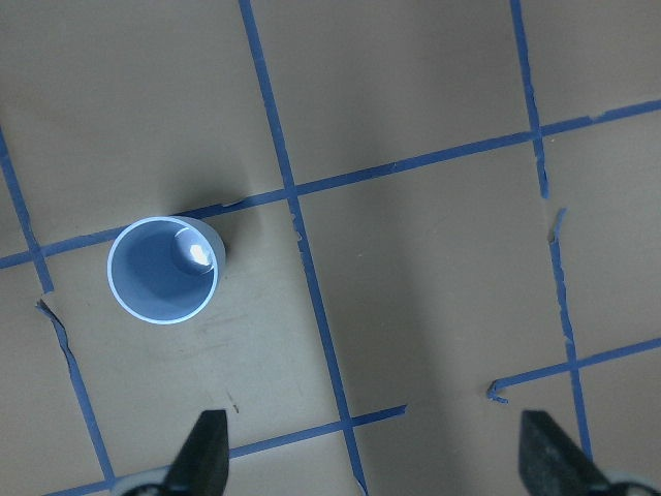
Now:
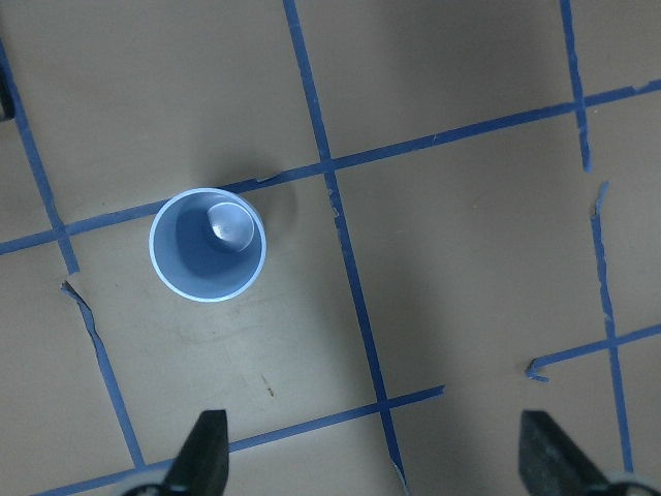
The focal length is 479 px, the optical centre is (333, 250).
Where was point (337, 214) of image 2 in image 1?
[300, 238]
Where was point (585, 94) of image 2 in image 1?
[541, 124]
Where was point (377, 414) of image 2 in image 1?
[340, 432]
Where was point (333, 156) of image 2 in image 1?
[296, 182]
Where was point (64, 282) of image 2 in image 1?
[39, 301]
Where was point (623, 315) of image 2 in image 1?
[583, 339]
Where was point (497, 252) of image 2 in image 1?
[457, 276]
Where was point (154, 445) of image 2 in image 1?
[123, 459]
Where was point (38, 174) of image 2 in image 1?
[16, 198]
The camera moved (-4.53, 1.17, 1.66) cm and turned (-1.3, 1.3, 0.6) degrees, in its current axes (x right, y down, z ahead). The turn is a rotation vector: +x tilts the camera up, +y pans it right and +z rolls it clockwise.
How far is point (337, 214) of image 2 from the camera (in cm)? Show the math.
Same point in image 1: (300, 238)
Lens distortion: small
Without the rotation = (300, 238) rotated by (1.3, -1.3, -0.6) degrees = (289, 227)
Parallax in x = 289 - 337 = -48 px
Pixels from centre = 289 - 333 = -44 px
Depth = (focal length · move right - pixels from centre · move ahead) / parallax = (479 · (-4.53) - (-44) · 1.66) / (-48) = (-2169.87 - (-73.04)) / (-48) = -2096.83 / (-48) = 43.7 cm
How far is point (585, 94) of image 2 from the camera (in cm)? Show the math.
Same point in image 1: (541, 124)
Lens distortion: small
Without the rotation = (541, 124) rotated by (1.3, -1.3, -0.6) degrees = (528, 111)
Parallax in x = 528 - 585 = -57 px
Pixels from centre = 528 - 333 = 195 px
Depth = (focal length · move right - pixels from centre · move ahead) / parallax = (479 · (-4.53) - 195 · 1.66) / (-57) = (-2169.87 - 323.7) / (-57) = -2493.57 / (-57) = 43.7 cm
